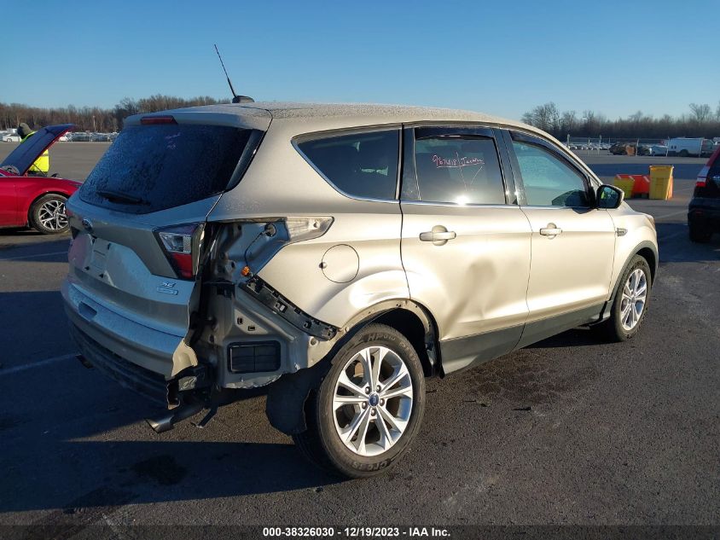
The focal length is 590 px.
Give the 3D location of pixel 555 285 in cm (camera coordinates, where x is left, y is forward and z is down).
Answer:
(-143, 433, 11)

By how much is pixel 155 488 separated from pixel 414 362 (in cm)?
152

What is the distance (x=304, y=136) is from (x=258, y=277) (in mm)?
815

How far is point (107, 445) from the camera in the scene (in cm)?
348

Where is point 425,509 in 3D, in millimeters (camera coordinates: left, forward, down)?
(-324, 2949, 1191)

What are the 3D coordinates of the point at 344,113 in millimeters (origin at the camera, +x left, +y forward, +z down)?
(88, 3316, -877)

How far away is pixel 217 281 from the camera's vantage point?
2756mm

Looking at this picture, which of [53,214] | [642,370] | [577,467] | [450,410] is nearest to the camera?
[577,467]

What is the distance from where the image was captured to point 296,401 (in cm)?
292

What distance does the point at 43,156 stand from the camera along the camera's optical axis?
35.9 feet

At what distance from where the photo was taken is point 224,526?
2.80 metres

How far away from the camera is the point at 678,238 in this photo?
36.3 feet

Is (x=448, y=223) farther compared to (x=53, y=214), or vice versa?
(x=53, y=214)

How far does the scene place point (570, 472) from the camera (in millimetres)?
3300

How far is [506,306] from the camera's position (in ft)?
13.0

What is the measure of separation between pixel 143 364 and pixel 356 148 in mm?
1569

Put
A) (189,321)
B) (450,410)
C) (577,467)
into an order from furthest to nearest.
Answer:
(450,410) → (577,467) → (189,321)

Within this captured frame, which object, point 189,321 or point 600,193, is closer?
point 189,321

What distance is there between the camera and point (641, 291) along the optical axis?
18.1ft

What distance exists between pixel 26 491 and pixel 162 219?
1575 mm

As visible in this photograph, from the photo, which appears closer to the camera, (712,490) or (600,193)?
(712,490)

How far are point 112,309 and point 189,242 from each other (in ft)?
2.60

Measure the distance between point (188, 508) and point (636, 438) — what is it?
268 centimetres
